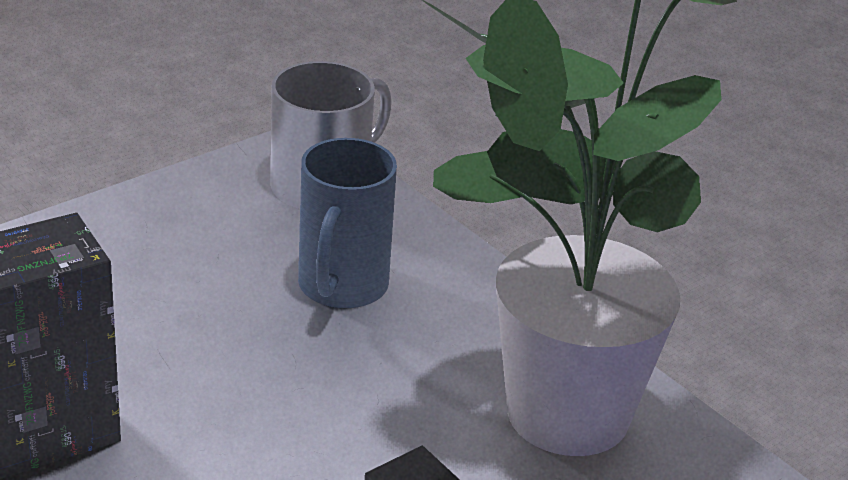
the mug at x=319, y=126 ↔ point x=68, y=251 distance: 0.3 meters.
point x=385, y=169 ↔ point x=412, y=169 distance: 1.8 meters.
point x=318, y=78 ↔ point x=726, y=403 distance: 1.4 meters.
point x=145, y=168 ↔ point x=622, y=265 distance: 2.0 meters.
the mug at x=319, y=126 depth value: 1.4 meters.
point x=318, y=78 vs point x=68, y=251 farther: Point x=318, y=78.
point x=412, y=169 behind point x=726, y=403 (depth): 0.5 meters.
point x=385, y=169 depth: 1.3 meters.
